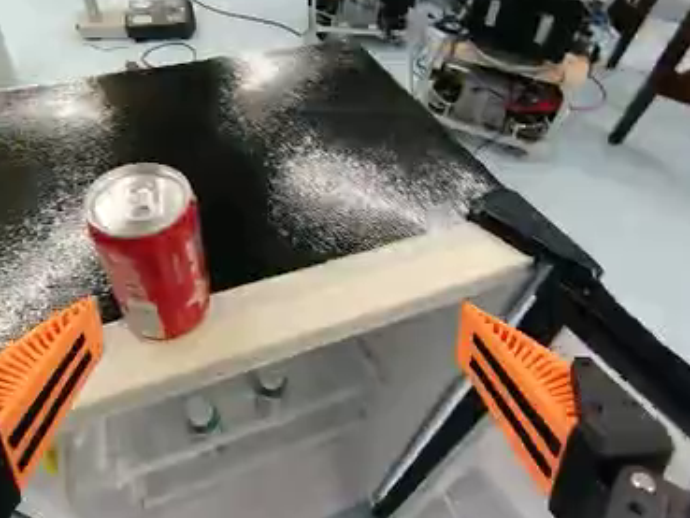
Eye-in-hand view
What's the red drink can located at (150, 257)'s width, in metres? In reality, the red drink can located at (150, 257) is 0.054 m wide.
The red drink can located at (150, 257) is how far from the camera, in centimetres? Relative to the camera, the red drink can located at (150, 257) sits at a depth of 23.1 cm.
